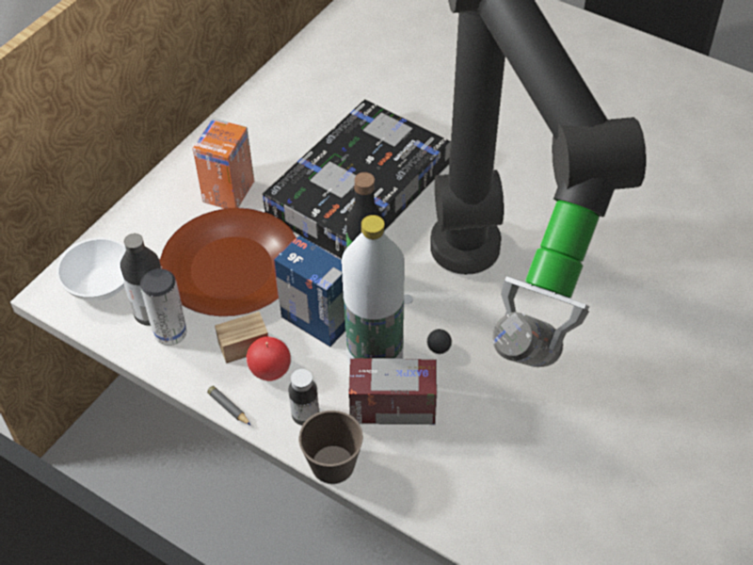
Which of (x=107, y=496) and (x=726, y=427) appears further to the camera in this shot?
(x=107, y=496)

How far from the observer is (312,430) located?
1653 millimetres

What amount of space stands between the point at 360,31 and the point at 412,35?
4.17 inches

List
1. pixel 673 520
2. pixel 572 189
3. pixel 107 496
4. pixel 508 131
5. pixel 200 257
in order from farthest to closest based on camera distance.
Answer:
pixel 107 496, pixel 508 131, pixel 200 257, pixel 673 520, pixel 572 189

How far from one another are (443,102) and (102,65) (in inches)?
24.89

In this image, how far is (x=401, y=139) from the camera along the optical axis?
2017mm

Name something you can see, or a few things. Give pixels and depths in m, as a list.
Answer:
- jar (525, 340): 1.410 m

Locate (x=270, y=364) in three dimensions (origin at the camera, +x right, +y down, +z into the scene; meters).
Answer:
(-0.159, 0.124, 1.727)

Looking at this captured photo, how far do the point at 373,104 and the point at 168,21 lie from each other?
45.0 centimetres

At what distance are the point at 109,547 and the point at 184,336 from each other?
647 mm

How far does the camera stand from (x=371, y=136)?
2024mm

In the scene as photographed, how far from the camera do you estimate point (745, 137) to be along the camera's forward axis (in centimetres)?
209.7

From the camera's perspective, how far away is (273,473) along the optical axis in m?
2.450

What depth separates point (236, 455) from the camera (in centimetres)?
247.9

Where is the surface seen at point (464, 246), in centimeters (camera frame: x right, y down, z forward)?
(14.4, -5.9, 187.8)

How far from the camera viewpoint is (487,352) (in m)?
1.801

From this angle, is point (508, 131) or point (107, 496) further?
point (107, 496)

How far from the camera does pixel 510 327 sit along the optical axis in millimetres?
1423
